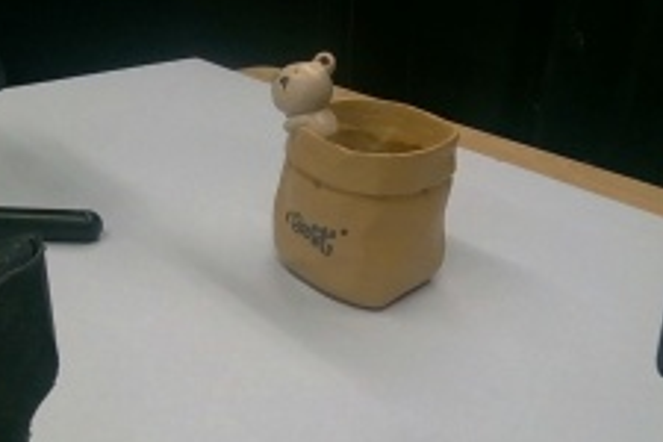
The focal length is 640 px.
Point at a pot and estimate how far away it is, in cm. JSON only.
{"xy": [363, 213], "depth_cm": 27.3}
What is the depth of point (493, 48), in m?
1.59
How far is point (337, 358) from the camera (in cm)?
26.4
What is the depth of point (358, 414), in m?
0.24
